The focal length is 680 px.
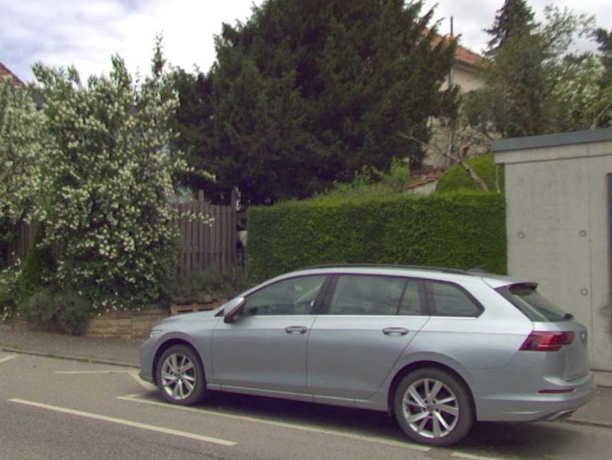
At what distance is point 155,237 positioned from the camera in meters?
13.1

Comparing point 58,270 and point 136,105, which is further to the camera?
point 58,270

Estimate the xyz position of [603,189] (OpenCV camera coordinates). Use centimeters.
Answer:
(348, -46, 862)

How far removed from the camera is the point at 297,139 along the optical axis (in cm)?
1458

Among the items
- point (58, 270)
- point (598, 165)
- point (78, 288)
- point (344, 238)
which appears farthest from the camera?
point (58, 270)

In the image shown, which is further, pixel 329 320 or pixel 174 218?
pixel 174 218

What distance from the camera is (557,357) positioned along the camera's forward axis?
18.2 ft

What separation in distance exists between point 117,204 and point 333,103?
6262mm

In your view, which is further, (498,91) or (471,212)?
(498,91)

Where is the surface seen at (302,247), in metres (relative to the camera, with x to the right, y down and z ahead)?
(-0.08, 0.26, 10.44)

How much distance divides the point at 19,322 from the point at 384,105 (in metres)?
8.97

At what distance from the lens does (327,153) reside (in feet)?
50.0

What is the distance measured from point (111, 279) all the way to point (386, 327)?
7951 millimetres

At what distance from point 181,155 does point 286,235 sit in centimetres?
634

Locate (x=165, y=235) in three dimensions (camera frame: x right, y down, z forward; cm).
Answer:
(-278, 11, 1318)

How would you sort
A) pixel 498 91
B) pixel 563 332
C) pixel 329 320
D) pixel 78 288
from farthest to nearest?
pixel 498 91, pixel 78 288, pixel 329 320, pixel 563 332

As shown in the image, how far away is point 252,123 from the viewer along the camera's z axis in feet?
49.3

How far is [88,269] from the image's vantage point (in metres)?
12.7

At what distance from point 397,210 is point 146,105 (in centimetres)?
632

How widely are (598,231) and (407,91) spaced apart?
23.9ft

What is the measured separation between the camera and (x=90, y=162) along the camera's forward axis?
12.4 meters

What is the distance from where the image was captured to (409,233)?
31.6 feet

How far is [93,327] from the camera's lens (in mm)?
12789
